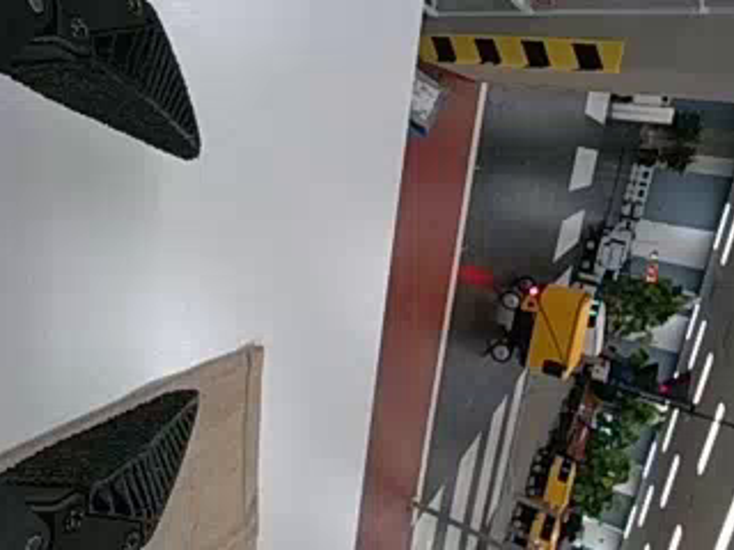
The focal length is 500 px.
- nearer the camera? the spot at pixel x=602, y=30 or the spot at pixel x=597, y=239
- the spot at pixel x=602, y=30
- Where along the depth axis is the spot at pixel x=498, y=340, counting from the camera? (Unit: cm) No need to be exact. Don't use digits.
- four hundred sixty-eight centimetres
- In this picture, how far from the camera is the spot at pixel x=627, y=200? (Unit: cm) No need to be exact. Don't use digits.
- one thousand two hundred seventy-two centimetres
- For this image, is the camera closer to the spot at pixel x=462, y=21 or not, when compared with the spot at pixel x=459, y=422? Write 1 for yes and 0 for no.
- 1
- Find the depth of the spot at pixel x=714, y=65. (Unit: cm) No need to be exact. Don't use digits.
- one hundred fifty-four centimetres
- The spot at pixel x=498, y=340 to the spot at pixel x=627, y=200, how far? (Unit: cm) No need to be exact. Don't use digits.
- one thousand fourteen centimetres
